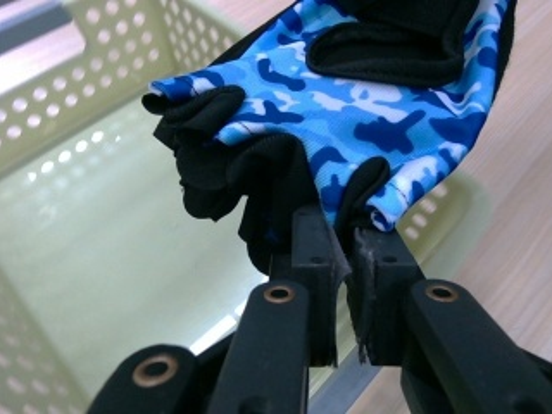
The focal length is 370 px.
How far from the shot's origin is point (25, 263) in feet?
0.82

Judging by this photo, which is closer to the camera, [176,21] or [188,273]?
[188,273]

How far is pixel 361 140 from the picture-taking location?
92 millimetres

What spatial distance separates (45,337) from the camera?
0.22 meters

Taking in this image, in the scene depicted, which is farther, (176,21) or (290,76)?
(176,21)

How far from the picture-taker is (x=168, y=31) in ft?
0.99

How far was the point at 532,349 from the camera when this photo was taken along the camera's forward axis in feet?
0.67

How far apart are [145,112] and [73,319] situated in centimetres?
16.7

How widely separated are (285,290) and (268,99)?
51 mm

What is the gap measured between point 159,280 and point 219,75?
0.17 metres

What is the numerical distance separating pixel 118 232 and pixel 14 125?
11.0 centimetres

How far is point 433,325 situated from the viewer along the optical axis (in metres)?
0.06

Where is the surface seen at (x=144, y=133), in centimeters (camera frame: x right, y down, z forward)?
(-10.3, -5.8, 30.2)

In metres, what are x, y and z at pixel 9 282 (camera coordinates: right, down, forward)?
(-0.164, 0.046, 0.243)

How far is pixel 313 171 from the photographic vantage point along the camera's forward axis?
0.296ft

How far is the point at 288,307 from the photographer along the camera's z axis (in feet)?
0.21

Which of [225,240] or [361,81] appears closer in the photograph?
[361,81]

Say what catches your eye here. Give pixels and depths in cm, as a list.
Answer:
- glove (356, 104): 9.6 cm
